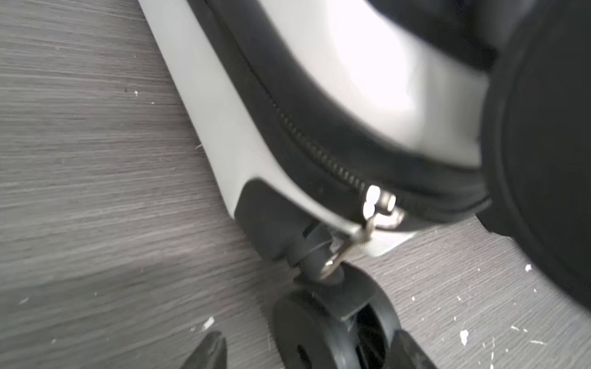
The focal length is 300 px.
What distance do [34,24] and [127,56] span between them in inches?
2.28

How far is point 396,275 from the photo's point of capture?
235mm

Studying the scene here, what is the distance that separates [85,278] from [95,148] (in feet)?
0.243

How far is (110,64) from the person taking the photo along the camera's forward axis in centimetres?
21.9

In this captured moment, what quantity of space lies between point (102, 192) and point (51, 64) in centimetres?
9.6

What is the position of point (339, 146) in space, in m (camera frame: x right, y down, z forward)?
(0.013, -0.011, 0.091)

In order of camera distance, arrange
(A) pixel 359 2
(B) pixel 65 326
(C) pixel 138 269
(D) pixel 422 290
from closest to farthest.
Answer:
(A) pixel 359 2
(B) pixel 65 326
(C) pixel 138 269
(D) pixel 422 290

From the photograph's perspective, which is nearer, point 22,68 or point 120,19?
point 22,68

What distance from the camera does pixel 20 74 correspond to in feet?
0.620

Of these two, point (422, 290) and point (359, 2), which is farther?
point (422, 290)

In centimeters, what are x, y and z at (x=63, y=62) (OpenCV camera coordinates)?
(-15.6, -7.7, 20.5)

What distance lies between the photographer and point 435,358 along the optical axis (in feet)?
0.698

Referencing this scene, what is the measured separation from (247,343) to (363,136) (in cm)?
13.3

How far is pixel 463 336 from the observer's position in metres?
0.233

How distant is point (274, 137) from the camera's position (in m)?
0.106

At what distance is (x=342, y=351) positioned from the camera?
12.5cm

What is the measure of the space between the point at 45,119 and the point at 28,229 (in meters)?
0.066

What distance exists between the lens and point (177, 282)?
0.552ft

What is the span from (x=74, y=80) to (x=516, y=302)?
39.8cm

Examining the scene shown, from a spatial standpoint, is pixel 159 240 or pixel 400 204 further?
pixel 159 240

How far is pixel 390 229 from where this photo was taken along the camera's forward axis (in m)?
0.105

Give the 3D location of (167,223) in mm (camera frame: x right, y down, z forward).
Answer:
(-76, 22, 181)

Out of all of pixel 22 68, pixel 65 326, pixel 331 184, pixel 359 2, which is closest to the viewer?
pixel 359 2
